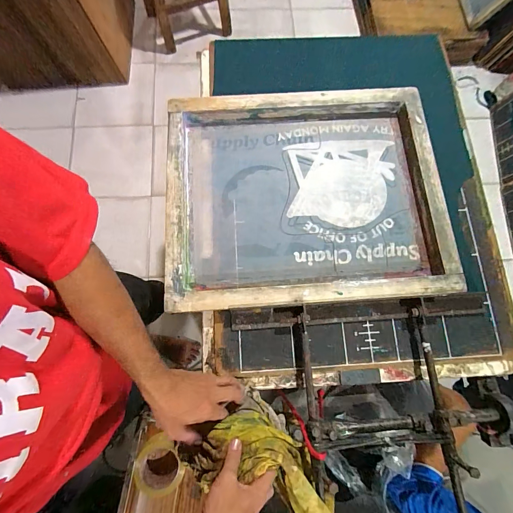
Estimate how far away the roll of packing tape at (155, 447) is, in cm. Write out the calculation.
Edges: (159, 432), (159, 497)
True size: about 14.0 cm
Size in the image = 497 - 432 = 65 px
Focal length: about 290 px
Depth = focal length * true size / size in the image = 290 * 14.0 / 65 = 62.5 cm
